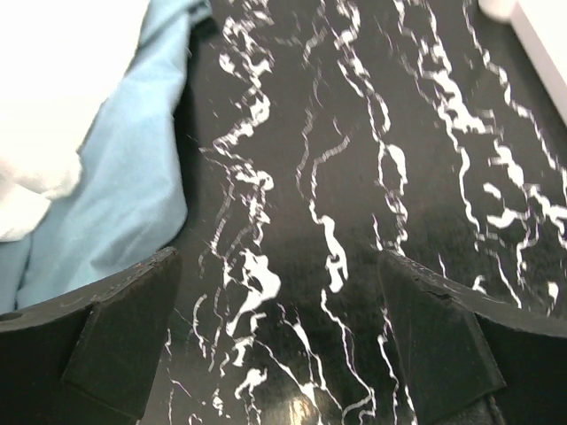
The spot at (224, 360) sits 21.8 cm from the camera.
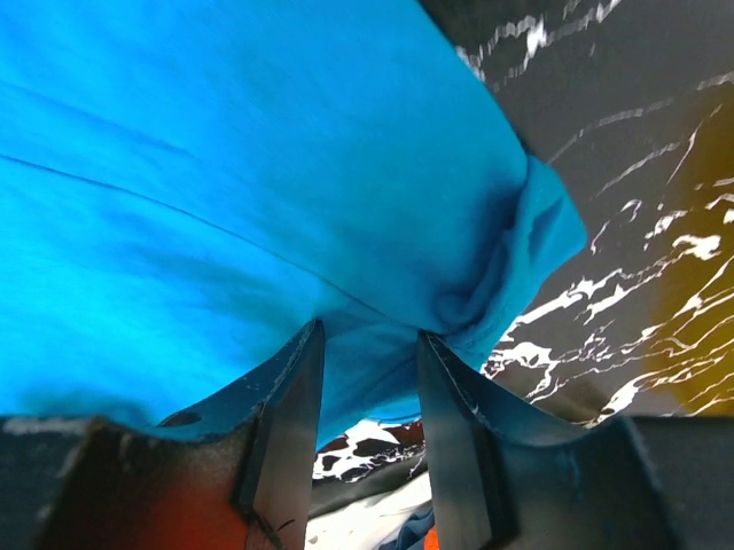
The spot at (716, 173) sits 14.6 cm from the camera.
